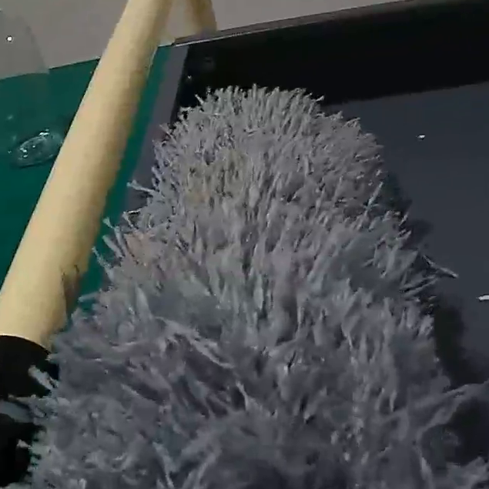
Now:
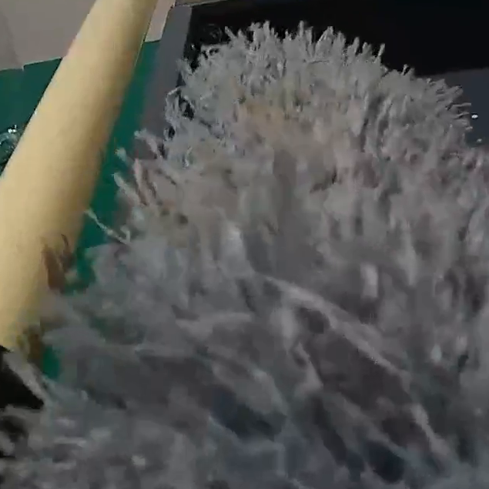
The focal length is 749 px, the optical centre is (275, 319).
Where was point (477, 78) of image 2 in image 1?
[430, 100]
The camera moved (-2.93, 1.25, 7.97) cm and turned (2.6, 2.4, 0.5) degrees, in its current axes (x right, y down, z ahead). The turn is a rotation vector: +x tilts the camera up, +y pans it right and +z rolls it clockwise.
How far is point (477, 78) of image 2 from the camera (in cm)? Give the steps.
In image 1: (430, 100)
Lens distortion: small
With the camera's turn undone = (430, 100) rotated by (-2.6, -2.4, -0.5) degrees = (394, 137)
Shift in x = 394 - 477 = -83 px
Pixels from centre = 394 - 275 = 119 px
Depth = (focal length * move right - pixels from centre * move ahead) / shift = (749 * (-2.93) - 119 * 7.97) / (-83) = (-2194.57 - 948.43) / (-83) = -3143 / (-83) = 37.9 cm
